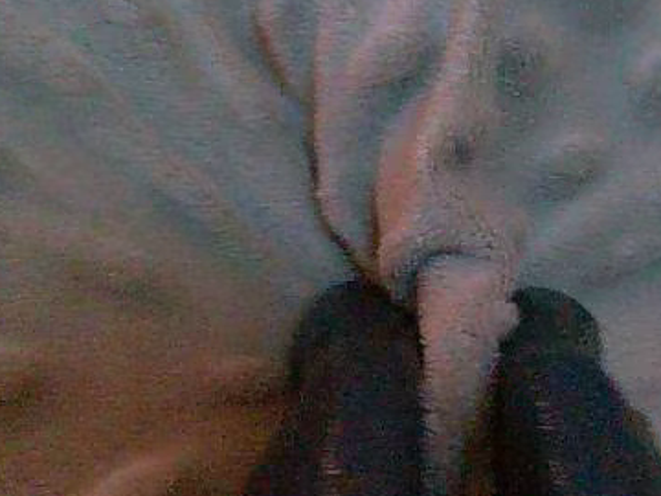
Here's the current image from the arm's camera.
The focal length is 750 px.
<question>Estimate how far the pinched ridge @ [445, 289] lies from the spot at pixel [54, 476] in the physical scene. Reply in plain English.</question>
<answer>The distance is about 0.045 m.</answer>
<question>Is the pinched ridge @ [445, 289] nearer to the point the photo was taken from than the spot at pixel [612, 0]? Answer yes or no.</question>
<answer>Yes</answer>
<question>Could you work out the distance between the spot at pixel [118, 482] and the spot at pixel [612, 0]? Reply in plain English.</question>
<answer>Straight line: 0.090 m.</answer>
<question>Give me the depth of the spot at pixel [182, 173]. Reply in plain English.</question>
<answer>I'd say 0.096 m.</answer>
